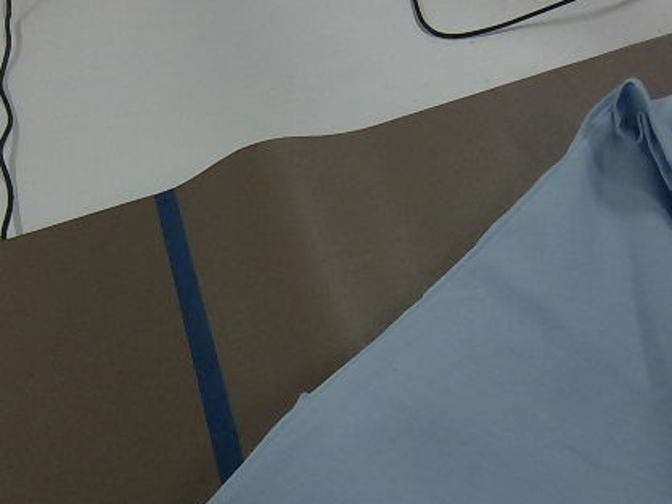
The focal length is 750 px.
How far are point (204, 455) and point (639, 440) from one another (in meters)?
0.153

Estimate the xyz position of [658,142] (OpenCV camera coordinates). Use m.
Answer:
(0.134, -0.046, 0.321)

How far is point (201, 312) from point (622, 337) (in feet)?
0.542

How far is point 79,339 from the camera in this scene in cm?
30.8

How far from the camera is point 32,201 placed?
507 mm

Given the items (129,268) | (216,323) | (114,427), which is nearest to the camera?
(114,427)

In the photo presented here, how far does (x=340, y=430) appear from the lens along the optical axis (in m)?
0.269

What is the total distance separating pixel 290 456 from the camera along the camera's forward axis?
0.265 metres

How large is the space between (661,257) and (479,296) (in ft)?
0.241

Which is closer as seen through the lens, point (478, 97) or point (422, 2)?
point (478, 97)

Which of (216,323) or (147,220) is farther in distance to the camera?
(147,220)

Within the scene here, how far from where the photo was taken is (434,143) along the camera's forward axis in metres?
0.352

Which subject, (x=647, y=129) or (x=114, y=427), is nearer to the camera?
(x=114, y=427)

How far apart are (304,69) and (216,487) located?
14.54 inches

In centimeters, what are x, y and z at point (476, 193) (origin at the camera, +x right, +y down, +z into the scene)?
(6.1, -2.5, 33.2)

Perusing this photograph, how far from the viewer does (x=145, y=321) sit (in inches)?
12.18

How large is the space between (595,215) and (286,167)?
0.137 meters

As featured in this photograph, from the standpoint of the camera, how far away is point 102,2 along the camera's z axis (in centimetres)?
63.8

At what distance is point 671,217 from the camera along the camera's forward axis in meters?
0.312

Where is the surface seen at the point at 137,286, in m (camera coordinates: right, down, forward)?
(-0.086, 0.015, 0.321)

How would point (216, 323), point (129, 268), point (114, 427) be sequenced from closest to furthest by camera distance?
point (114, 427), point (216, 323), point (129, 268)

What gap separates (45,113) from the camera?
1.839 feet

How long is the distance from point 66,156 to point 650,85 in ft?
1.240
